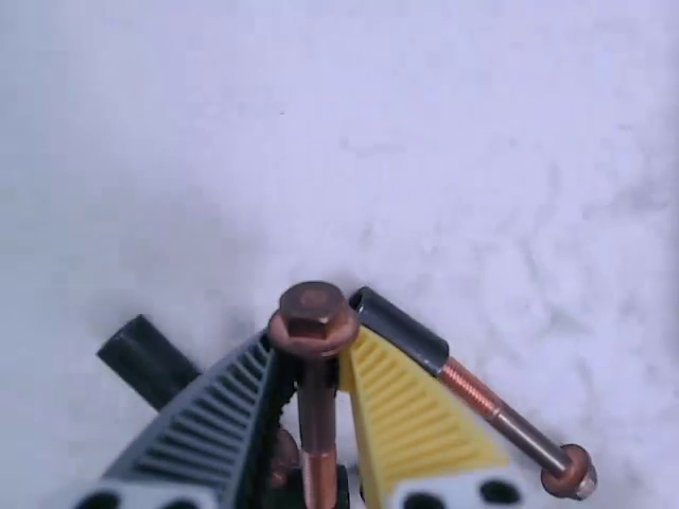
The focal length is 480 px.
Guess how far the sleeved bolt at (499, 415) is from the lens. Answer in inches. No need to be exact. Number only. 7
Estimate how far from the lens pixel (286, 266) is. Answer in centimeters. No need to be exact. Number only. 16
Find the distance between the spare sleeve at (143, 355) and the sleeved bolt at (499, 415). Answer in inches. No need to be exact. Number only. 5
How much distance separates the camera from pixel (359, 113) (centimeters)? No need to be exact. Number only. 15
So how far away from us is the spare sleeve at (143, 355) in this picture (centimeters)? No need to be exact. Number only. 15
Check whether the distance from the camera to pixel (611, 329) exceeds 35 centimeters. nope
